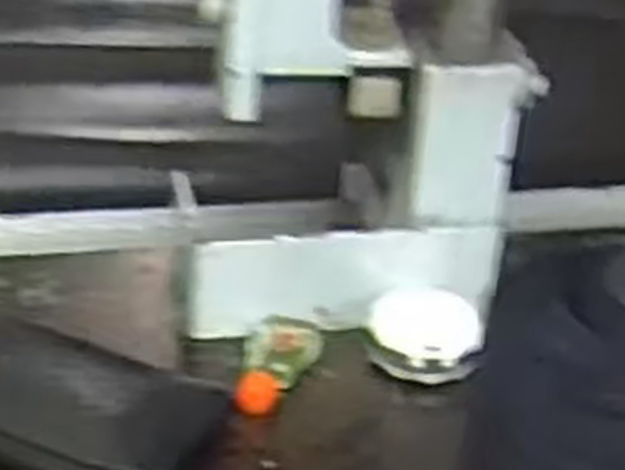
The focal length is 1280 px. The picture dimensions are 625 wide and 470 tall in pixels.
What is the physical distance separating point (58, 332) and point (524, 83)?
8.87 inches

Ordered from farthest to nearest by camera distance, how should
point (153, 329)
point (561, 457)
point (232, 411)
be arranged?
point (153, 329) > point (232, 411) > point (561, 457)

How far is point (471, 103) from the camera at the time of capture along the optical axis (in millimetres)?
529

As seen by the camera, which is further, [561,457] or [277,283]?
[277,283]

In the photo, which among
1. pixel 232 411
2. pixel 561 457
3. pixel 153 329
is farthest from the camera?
pixel 153 329

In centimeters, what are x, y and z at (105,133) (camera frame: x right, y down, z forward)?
(-22.2, -10.9, 140.5)

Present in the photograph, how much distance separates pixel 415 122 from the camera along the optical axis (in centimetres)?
53.2

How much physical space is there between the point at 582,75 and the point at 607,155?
0.150 meters

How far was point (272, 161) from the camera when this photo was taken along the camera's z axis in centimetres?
128.6

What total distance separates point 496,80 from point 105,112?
3.137ft

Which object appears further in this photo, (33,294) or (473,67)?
(33,294)

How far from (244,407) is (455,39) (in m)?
0.170

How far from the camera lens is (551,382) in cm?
27.2

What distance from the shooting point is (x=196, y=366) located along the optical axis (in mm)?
548

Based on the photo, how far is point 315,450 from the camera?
0.497m

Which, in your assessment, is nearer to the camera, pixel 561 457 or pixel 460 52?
pixel 561 457

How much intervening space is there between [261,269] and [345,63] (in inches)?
3.74

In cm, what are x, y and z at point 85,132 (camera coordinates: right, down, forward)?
(-24.3, -11.1, 140.7)

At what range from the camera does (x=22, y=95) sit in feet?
4.764

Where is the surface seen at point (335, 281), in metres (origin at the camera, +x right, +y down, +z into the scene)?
(0.010, 0.020, 0.559)

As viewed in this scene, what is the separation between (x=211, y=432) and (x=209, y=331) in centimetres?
6.8

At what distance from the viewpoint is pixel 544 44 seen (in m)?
2.064

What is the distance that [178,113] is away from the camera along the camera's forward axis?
1425 millimetres
